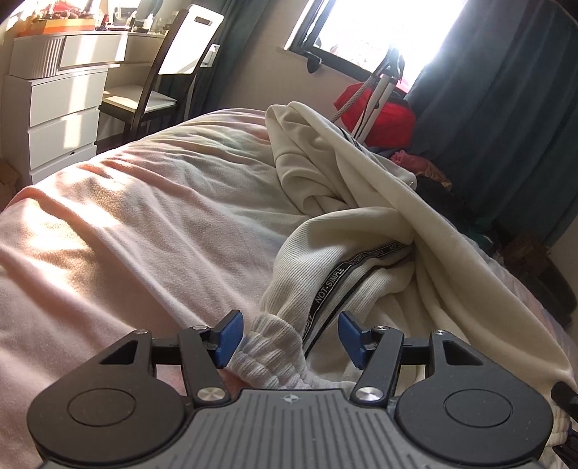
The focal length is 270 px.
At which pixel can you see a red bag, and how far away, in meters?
(383, 117), 1.101 meters

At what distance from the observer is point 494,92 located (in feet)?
3.347

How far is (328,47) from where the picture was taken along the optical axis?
1.362 m

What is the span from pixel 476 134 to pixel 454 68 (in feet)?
1.347

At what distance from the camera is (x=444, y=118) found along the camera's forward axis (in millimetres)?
1202

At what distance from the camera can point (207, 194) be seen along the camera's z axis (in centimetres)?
28.4

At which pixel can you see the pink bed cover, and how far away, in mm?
(126, 224), 193 mm

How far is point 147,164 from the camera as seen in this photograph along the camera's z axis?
0.269 m

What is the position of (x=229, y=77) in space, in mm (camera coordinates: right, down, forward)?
(-409, -1139, 1457)

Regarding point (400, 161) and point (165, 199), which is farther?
point (400, 161)

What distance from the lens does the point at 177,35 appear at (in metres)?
0.737

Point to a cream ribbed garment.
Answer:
[379,224]

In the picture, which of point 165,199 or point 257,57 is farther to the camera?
point 257,57

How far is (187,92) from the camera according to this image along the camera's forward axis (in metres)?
1.207

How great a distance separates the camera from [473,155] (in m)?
1.274

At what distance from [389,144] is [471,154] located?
603mm

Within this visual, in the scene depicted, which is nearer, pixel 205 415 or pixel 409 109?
pixel 205 415

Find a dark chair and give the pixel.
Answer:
(155, 90)

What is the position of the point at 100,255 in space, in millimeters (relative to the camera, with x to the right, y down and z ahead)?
(-134, 3, 153)

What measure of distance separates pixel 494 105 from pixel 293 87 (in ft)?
4.052

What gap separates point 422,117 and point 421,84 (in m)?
0.196

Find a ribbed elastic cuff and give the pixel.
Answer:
[274,350]
